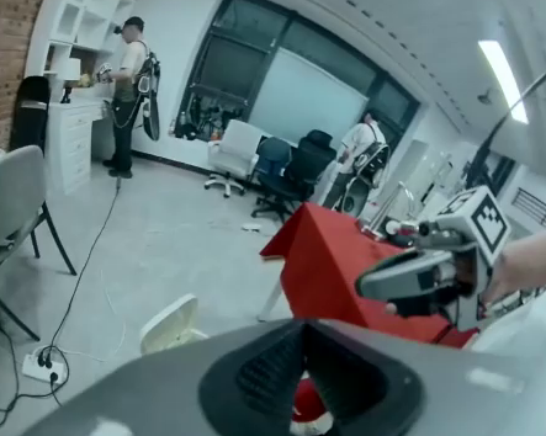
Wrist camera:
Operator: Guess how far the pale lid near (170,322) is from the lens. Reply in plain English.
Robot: Maybe 38 cm.
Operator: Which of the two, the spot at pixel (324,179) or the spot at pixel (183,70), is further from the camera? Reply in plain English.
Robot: The spot at pixel (324,179), it's more distant.
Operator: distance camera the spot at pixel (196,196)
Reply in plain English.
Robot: 199 cm, roughly.
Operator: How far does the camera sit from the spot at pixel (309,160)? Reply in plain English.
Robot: Estimated at 206 cm.
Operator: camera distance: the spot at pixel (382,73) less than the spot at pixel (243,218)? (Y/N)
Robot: N
